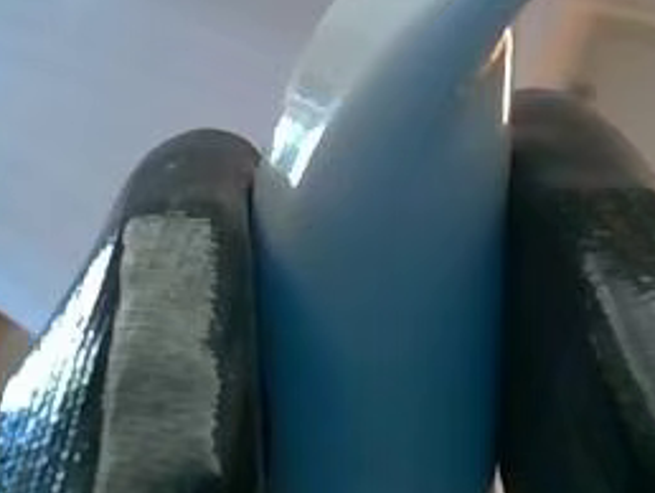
Query: Checking: how far is pixel (371, 346) from my camera right now?
(a) 8 centimetres (b) 15 centimetres
Result: (a) 8 centimetres
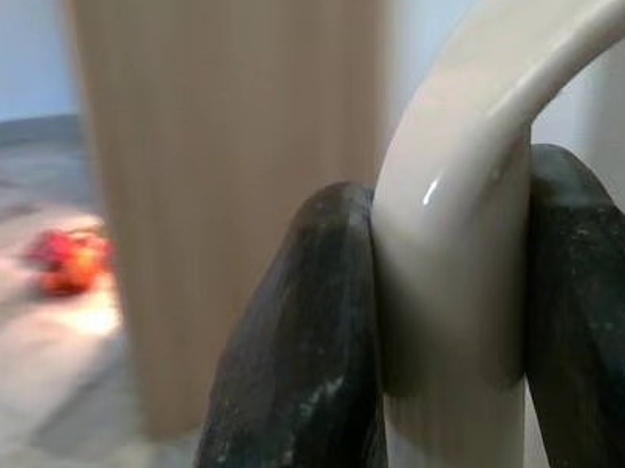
Query: Checking: how far is pixel (449, 317) from my camera right now?
(a) 3 centimetres (b) 7 centimetres (c) 12 centimetres (d) 5 centimetres
Result: (b) 7 centimetres
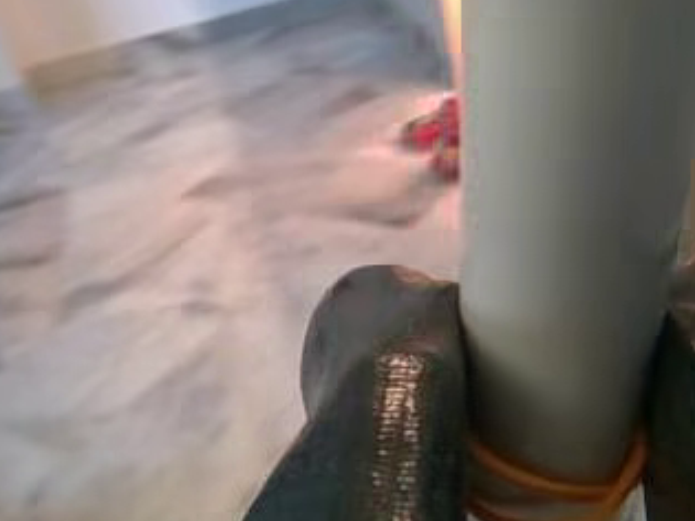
Query: Checking: how far is pixel (391, 371) from my camera right now?
(a) 7 centimetres (b) 15 centimetres
Result: (a) 7 centimetres
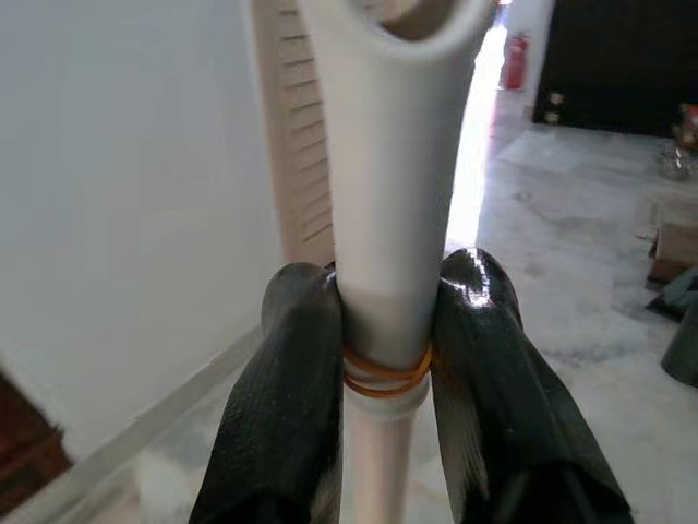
Query: Checking: how far is pixel (29, 426) from my camera right now?
(a) 50 centimetres (b) 180 centimetres (c) 118 centimetres (d) 77 centimetres
Result: (d) 77 centimetres
